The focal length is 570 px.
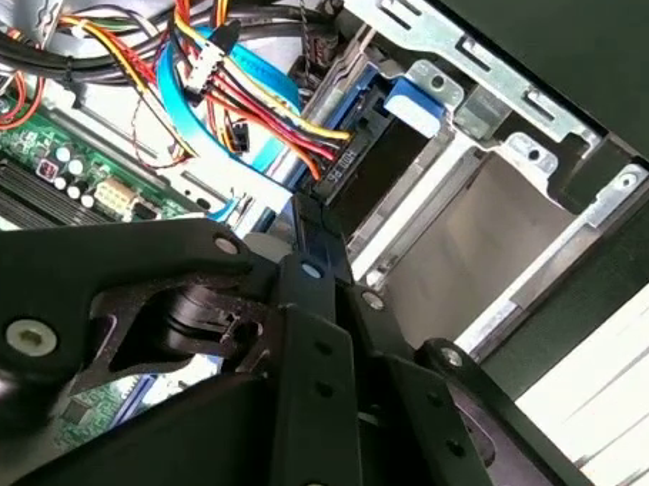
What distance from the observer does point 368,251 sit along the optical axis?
187 millimetres

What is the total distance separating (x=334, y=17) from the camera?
264mm

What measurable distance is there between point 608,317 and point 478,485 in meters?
0.112

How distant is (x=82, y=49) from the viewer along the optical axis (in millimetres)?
290

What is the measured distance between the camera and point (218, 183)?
1.088 ft

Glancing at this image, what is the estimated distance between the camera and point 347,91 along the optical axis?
6.87 inches

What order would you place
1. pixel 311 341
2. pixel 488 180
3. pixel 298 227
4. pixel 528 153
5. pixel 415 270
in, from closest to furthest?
pixel 311 341 → pixel 298 227 → pixel 528 153 → pixel 488 180 → pixel 415 270

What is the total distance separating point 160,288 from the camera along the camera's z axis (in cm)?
9.7

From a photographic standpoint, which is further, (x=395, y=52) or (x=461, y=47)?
(x=395, y=52)

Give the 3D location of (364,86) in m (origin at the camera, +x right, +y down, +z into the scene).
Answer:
(0.012, -0.047, 0.175)

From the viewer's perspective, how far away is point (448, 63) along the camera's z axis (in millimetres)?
162

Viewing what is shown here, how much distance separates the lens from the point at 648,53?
0.146 m

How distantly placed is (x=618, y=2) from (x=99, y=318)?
137 mm

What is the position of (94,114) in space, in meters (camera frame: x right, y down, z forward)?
(-0.132, -0.074, 0.317)

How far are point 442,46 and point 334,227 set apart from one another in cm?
5.4

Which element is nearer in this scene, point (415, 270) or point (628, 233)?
point (628, 233)

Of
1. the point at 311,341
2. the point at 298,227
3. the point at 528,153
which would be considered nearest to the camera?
the point at 311,341

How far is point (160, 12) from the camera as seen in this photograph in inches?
11.78

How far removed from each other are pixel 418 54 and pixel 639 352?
1.013ft

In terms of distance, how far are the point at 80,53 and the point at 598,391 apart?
0.387 metres

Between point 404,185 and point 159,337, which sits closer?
point 159,337

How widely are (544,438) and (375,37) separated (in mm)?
136

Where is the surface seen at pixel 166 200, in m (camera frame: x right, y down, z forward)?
(-0.093, -0.025, 0.327)
